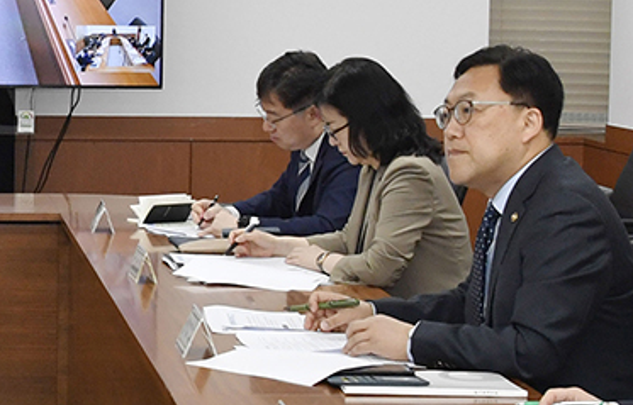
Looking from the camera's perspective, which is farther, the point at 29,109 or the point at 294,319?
the point at 29,109

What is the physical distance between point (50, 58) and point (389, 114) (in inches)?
113

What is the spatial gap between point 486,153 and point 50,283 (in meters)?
2.21

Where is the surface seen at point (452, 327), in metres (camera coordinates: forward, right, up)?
(2.69, 0.24, -0.23)

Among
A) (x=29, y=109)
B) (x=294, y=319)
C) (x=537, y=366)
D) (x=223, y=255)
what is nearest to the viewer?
(x=537, y=366)

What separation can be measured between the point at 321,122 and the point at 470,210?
269 centimetres

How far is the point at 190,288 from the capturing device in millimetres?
3560

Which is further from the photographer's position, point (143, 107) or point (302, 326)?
point (143, 107)

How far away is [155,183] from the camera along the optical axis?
6.87 metres

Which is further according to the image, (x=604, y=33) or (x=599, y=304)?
(x=604, y=33)

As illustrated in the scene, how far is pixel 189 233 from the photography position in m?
4.49

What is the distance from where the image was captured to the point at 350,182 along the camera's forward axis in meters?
4.64

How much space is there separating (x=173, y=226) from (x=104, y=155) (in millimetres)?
2211

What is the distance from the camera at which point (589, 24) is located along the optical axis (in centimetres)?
723

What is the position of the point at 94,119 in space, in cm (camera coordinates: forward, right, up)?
(681, -101, 38)

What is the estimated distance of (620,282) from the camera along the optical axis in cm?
278

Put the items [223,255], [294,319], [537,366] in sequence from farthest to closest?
1. [223,255]
2. [294,319]
3. [537,366]

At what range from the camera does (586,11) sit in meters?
7.21

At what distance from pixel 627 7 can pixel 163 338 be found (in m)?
4.53

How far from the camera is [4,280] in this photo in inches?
185

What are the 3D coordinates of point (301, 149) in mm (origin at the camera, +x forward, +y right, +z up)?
(4811, -49, 169)

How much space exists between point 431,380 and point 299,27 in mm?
4556

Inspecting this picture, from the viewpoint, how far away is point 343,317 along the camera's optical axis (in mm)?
2973
